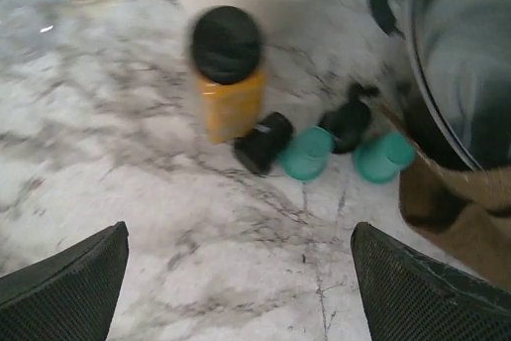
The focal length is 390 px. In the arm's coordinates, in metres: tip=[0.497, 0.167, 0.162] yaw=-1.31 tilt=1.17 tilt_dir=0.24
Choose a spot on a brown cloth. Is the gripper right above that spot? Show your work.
Brown cloth: at (493, 218)
Going straight down, the gripper lands at: (229, 269)
Error right in the picture ≈ 0.154 m
Error up in the picture ≈ 0.023 m
Picture right, in the arm's axes = (cos(yaw), sin(yaw)) = (cos(-1.31), sin(-1.31)) = (0.258, -0.966)
Picture up, in the arm's axes = (-sin(yaw), cos(yaw)) = (0.966, 0.258)
Move = error right · picture right + error up · picture up = 0.154 · (0.258, -0.966) + 0.023 · (0.966, 0.258) = (0.062, -0.143) m
Target = tip + move = (0.497, 0.167) + (0.062, -0.143) = (0.559, 0.024) m
Length of the move = √(0.062² + (-0.143)²) = 0.156 m
Lined up (within 0.02 m)? 0.156 ≥ 0.02, so no
